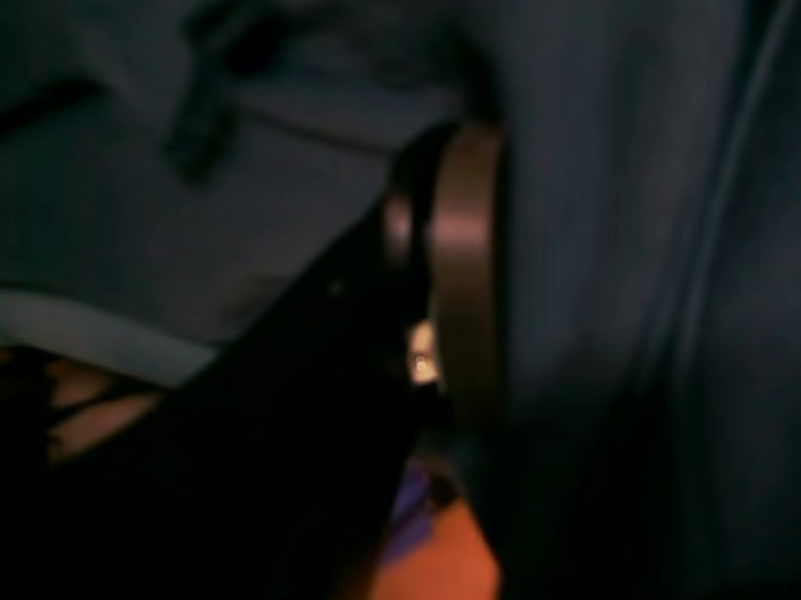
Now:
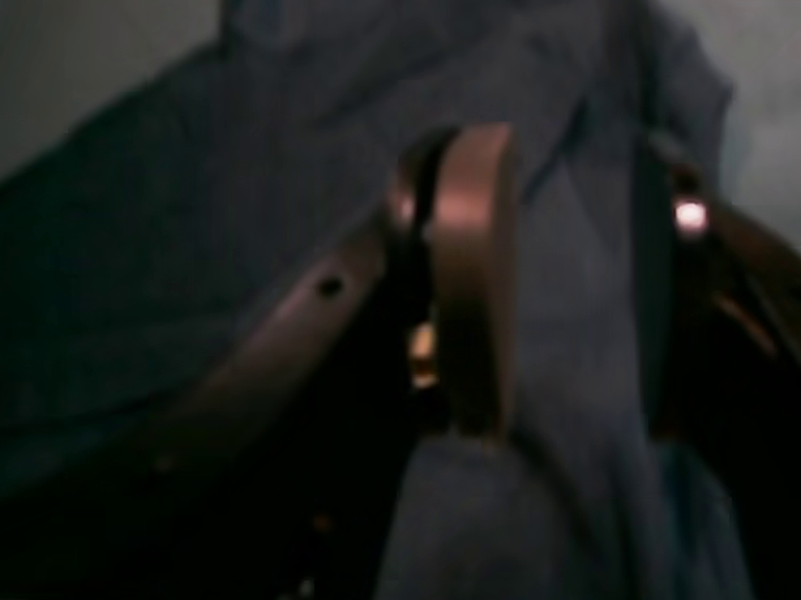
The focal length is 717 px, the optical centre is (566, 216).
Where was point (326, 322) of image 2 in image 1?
on the gripper
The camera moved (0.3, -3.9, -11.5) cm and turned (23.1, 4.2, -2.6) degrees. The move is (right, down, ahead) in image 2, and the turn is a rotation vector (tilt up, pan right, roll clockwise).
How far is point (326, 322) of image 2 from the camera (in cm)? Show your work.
Match in image 1: it moves with the camera, so can't triangulate
Estimated depth ≈ 7.4 cm
